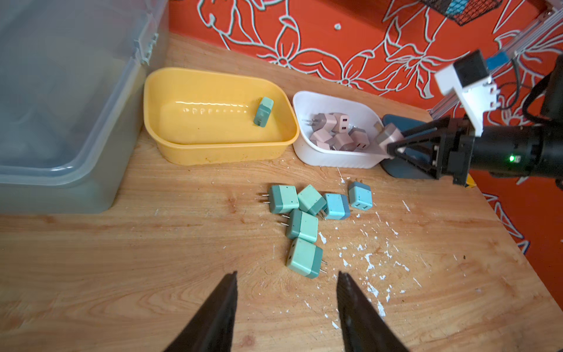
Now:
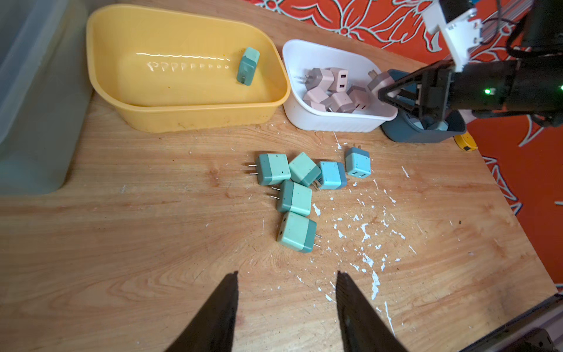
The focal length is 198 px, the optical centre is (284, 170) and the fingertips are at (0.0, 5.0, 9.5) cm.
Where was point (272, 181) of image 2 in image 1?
[282, 209]
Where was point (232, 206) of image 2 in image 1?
[246, 231]
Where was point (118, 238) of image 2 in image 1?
[149, 255]
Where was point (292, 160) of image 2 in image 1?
[300, 192]
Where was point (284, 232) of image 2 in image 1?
[293, 257]
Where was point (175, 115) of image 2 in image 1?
[204, 151]
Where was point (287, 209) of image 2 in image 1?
[296, 236]
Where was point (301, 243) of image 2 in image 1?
[308, 267]
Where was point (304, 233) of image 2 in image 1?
[311, 258]
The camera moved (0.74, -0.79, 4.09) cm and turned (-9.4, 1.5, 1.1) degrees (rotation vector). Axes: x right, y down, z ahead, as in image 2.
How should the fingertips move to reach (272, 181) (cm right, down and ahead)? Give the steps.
Same point in image 1: (282, 209)
Lens distortion: small
Corrected for the turn = (282, 209) rotated by (9.4, -1.5, -1.1) degrees = (277, 176)
Shift in x = 277 - 272 = 5 px, too small to triangulate
Depth ≈ 28.9 cm
Right of the camera = (x - centre x) · depth / focal length = (272 - 284) · 28.9 / 198 = -1.8 cm
Down from the camera = (y - centre y) · depth / focal length = (181 - 170) · 28.9 / 198 = 1.6 cm
Offset = (right, down, depth) - fingertips = (-1.8, 1.6, 28.9) - (0.0, 5.0, 9.5) = (-1.8, -3.4, 19.4) cm
Would the fingertips close on that exact spot? no
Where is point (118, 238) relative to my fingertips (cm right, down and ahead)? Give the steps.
Same point in image 1: (149, 255)
Lens distortion: small
Corrected for the turn = (149, 255) rotated by (9.4, -1.5, -1.1) degrees = (150, 222)
Shift in x = 150 - 118 = 32 px
Pixels from centre = 150 - 284 = -134 px
Depth = (focal length · move right - pixels from centre · move ahead) / shift = (198 · 0.74 - (-134) · 4.09) / 32 = (146.52 - (-548.06)) / 32 = 694.58 / 32 = 21.7 cm
Right of the camera ≈ -18.3 cm
Down from the camera ≈ 7.0 cm
Offset = (right, down, depth) - fingertips = (-18.3, 7.0, 21.7) - (0.0, 5.0, 9.5) = (-18.3, 2.0, 12.2) cm
Would the fingertips close on that exact spot? no
